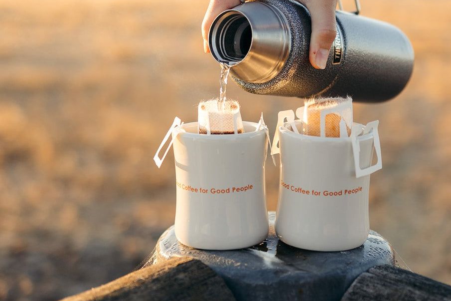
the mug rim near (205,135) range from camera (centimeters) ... 79.5
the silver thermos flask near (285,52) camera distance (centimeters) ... 85.6
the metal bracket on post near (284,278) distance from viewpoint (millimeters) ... 747
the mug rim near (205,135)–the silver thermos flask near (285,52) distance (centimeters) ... 12.2
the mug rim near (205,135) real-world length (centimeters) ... 8.3
